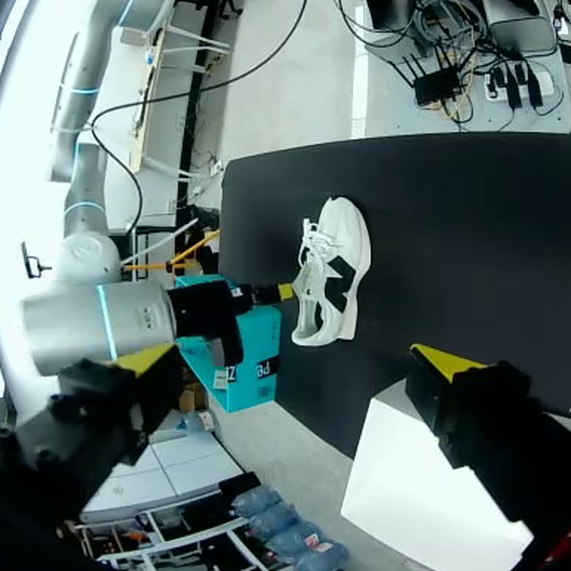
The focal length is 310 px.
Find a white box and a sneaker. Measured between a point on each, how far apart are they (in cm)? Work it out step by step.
White box: at (433, 491), depth ≈ 29.1 cm
Sneaker: at (329, 272), depth ≈ 54.8 cm
Gap in the image plane ≈ 31.7 cm
Depth gap = 54.8 − 29.1 = 25.7 cm
Total distance = √(gap in the image plane² + depth gap²) = √(31.7² + 25.7²) = 40.8 cm
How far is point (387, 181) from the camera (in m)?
0.543
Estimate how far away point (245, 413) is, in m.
2.516
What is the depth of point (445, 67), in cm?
99.0
